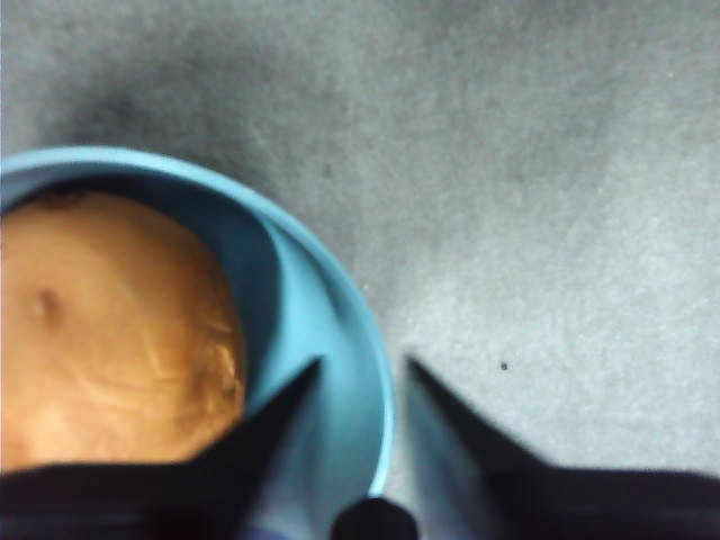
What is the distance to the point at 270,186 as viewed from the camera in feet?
0.510

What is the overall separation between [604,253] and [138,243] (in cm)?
13.7

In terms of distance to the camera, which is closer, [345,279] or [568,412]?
[345,279]

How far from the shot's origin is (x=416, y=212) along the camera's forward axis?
159 mm

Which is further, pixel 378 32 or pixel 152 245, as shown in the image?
pixel 378 32

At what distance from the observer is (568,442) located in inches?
7.31

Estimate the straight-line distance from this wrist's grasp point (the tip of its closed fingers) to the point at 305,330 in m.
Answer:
0.027

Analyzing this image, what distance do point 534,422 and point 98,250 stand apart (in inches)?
5.95

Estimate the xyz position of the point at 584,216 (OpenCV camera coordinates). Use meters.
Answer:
(0.068, -0.016, 0.161)

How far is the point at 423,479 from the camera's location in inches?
4.22

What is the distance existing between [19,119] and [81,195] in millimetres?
56

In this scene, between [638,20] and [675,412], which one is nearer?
[638,20]

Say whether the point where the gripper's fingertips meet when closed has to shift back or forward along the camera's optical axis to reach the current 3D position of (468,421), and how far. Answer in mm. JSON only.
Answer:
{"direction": "back", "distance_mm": 39}

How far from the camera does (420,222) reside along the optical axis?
16.0 cm

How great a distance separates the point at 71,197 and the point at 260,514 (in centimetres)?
8.2

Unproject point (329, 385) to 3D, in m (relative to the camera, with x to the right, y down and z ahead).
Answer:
(-0.011, 0.032, 0.140)

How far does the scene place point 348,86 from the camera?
0.485ft

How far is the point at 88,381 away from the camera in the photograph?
0.103 meters

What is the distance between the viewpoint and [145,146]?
151 mm

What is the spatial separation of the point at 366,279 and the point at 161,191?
6.6 cm

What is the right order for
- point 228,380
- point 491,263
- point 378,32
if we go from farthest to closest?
point 491,263, point 378,32, point 228,380

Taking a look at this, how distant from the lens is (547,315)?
17.0 centimetres

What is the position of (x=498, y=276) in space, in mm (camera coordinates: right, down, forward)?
(43, 3, 166)

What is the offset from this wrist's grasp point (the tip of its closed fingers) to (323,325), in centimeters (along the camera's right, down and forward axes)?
(-1.3, -1.0, 0.8)

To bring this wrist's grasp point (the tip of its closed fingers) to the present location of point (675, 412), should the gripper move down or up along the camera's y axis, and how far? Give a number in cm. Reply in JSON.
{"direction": "down", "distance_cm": 2.6}

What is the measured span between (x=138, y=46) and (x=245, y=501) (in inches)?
5.11

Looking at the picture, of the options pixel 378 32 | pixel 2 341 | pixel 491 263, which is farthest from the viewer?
pixel 491 263
